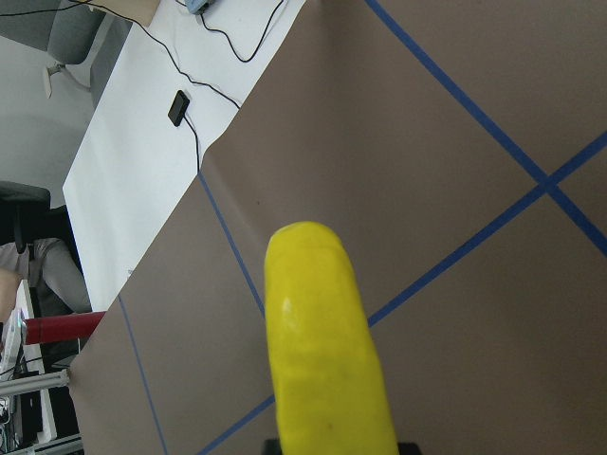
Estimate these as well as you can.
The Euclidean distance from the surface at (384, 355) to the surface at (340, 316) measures 38.5 centimeters.
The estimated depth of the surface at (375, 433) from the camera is 13.5 centimeters.
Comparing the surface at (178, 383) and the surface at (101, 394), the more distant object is the surface at (101, 394).
